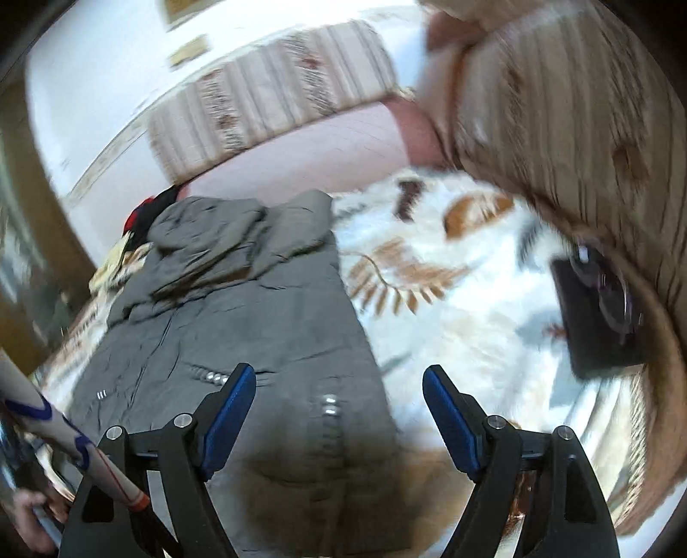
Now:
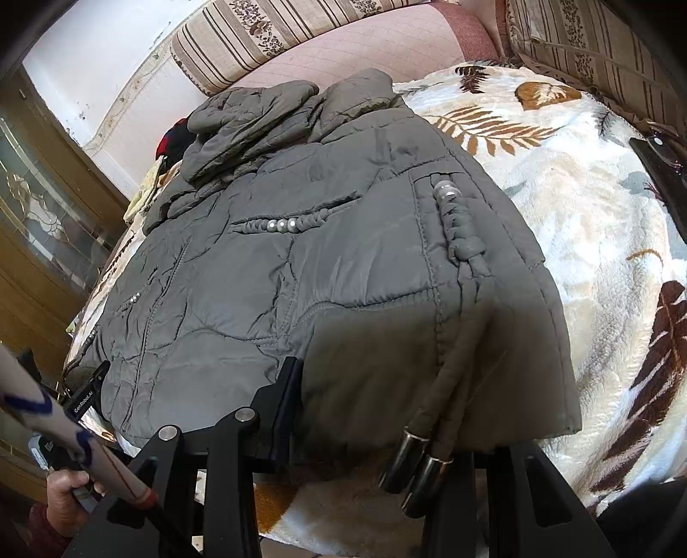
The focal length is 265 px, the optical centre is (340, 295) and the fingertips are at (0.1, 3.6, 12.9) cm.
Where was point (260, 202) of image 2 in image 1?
[203, 347]
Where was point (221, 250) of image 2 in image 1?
[174, 387]
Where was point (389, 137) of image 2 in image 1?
[302, 309]
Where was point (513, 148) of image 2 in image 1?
[417, 304]
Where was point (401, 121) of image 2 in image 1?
[320, 284]
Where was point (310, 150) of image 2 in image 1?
[245, 296]
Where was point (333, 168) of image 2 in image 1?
[259, 330]
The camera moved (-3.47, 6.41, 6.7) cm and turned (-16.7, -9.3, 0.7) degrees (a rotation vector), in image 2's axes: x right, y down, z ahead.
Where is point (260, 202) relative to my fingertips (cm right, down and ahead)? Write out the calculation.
Match in image 1: (203, 347)
Lens distortion: too large to triangulate
Estimated depth ≈ 22.4 cm
Right of the camera ≈ -7.3 cm
Down from the camera ≈ -8.6 cm
From the fingertips = (right, down, depth) - fingertips = (-7.3, -8.6, 22.4) - (0.1, 3.6, 12.9) = (-7.4, -12.2, 9.5) cm
Is that point where the fingertips would close? no
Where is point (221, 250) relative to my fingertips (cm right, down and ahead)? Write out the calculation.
Match in image 1: (174, 387)
Lens distortion: too large to triangulate
Estimated depth ≈ 19.7 cm
Right of the camera ≈ -9.7 cm
Down from the camera ≈ -3.7 cm
From the fingertips = (right, down, depth) - fingertips = (-9.7, -3.7, 19.7) - (0.1, 3.6, 12.9) = (-9.8, -7.3, 6.8) cm
Is that point where the fingertips would close? no
